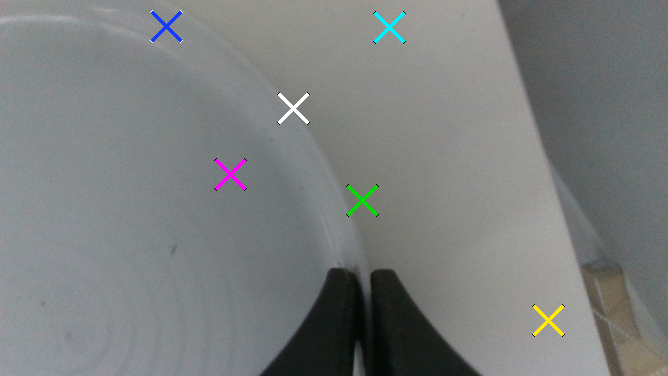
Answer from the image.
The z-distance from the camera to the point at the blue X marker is 130mm.
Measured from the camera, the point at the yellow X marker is 127mm away.
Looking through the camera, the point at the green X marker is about 129mm away.
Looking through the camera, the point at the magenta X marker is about 131mm away.
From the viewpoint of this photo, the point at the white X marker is 130mm away.
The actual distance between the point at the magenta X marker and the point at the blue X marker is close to 44mm.
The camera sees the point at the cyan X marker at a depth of 123mm.
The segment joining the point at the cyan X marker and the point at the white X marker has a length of 33mm.
